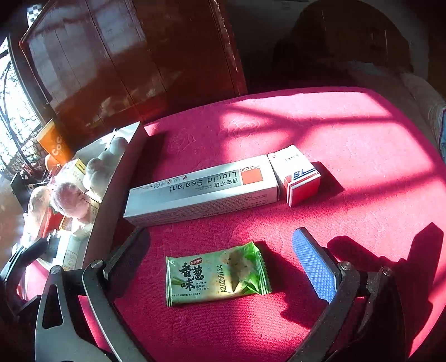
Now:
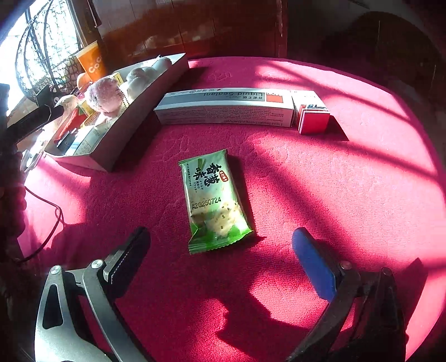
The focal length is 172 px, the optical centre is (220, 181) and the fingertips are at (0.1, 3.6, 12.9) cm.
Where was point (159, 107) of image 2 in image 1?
[128, 212]
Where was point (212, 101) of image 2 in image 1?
[181, 200]
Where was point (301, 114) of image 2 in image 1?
[287, 189]
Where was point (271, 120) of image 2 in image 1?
[254, 203]
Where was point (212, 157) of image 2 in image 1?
[201, 263]
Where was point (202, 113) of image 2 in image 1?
[175, 214]
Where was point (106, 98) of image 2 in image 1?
[71, 207]
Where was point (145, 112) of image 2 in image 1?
[117, 209]
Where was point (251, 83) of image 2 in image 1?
[218, 148]
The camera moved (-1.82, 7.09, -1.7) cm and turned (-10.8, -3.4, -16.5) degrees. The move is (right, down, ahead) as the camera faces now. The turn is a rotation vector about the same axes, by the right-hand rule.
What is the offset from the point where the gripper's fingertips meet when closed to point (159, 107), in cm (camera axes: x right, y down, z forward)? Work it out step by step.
Match in image 1: (128, 212)
Lens distortion: too large to triangulate
Estimated depth ~ 20.4 cm
Right of the camera ~ -8.2 cm
Down from the camera ~ -10.0 cm
Offset = (right, down, depth) - fingertips = (-8.2, -10.0, 20.4) - (0.1, 3.6, 12.9) = (-8.3, -13.6, 7.5) cm
Would closing now pinch that exact spot? no
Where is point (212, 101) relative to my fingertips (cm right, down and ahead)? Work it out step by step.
Match in image 1: (181, 200)
Lens distortion: too large to triangulate
Estimated depth ~ 18.7 cm
Right of the camera ~ -1.0 cm
Down from the camera ~ -9.5 cm
Offset = (right, down, depth) - fingertips = (-1.0, -9.5, 18.7) - (0.1, 3.6, 12.9) = (-1.1, -13.1, 5.8) cm
Would closing now pinch that exact spot? no
